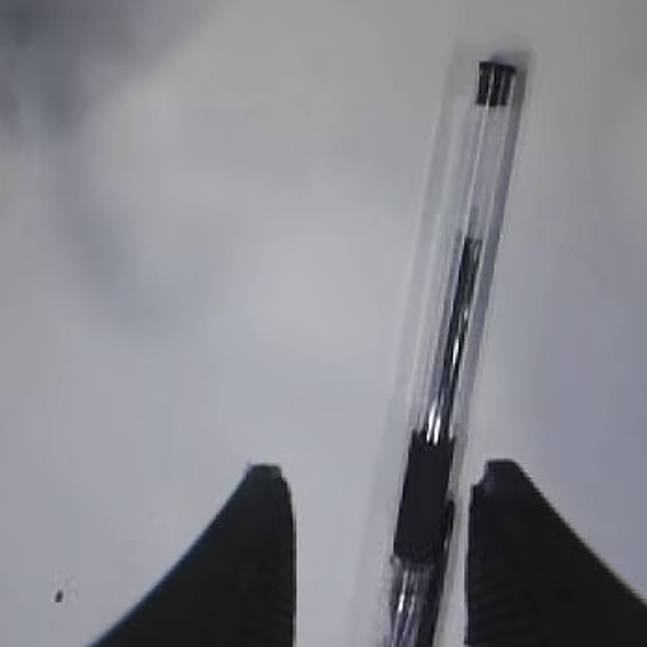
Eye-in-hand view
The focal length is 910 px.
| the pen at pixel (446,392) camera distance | 21.1 centimeters |
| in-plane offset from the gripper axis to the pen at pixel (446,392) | right: 1.8 centimeters, down: 3.4 centimeters |
